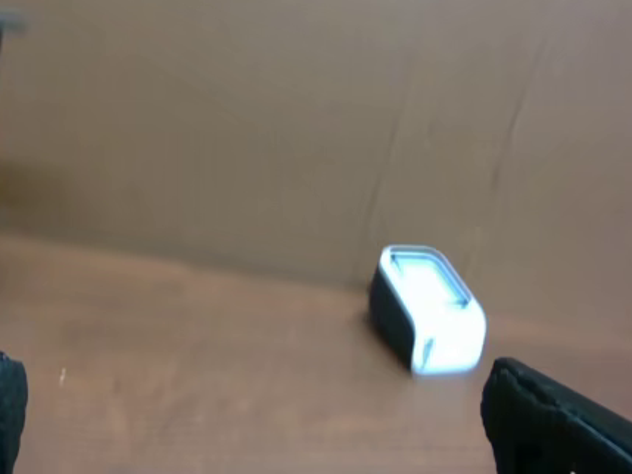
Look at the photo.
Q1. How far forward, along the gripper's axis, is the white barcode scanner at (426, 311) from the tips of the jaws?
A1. 32.2 centimeters

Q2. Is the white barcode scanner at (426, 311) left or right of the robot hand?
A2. Right

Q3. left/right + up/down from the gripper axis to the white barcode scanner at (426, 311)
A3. Right by 18.1 centimeters, down by 23.5 centimeters

